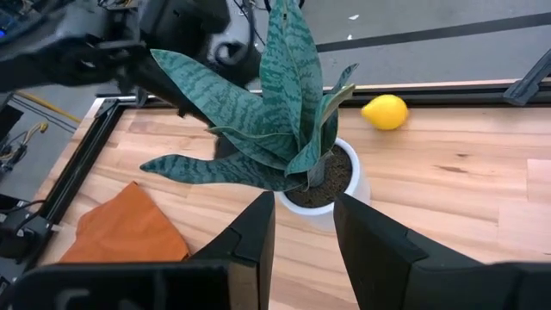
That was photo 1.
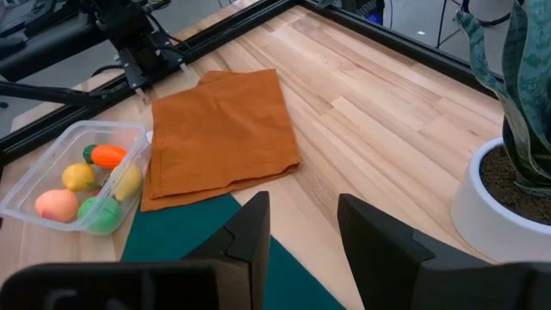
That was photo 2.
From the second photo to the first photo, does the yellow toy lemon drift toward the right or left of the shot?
right

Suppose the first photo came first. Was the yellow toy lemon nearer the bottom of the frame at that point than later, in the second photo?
no

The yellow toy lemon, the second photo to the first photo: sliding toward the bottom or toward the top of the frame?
toward the top

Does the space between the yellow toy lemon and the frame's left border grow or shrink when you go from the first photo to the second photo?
shrink

